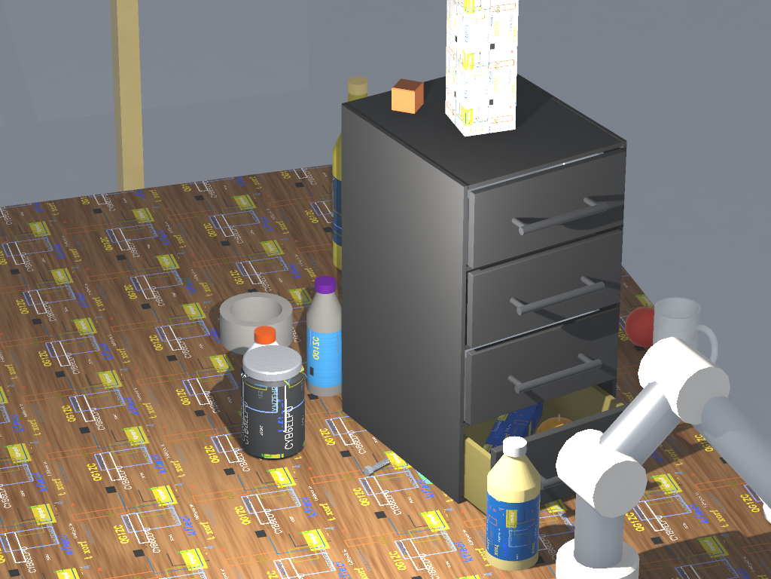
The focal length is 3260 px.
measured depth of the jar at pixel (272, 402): 14 ft
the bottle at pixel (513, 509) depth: 14 ft
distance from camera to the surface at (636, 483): 13 ft
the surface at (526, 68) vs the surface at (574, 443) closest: The surface at (574, 443)
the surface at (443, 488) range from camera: 14 ft
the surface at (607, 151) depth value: 14 ft
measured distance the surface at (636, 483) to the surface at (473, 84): 2 ft
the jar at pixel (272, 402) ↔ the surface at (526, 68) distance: 11 ft
